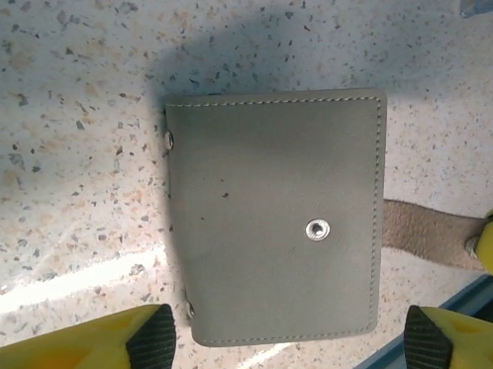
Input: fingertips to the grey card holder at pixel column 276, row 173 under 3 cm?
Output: No.
